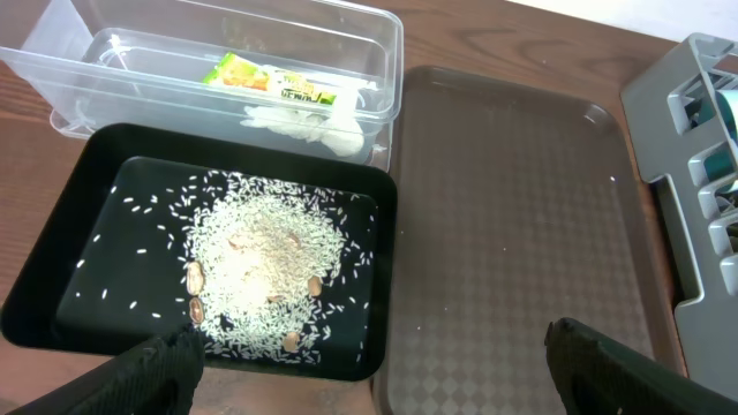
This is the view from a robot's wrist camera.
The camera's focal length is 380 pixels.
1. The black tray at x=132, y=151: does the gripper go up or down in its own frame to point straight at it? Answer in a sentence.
Shift down.
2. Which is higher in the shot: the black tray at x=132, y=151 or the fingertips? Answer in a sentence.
The black tray at x=132, y=151 is higher in the shot.
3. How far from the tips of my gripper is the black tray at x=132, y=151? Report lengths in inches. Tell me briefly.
About 13.8 in from the black tray at x=132, y=151.
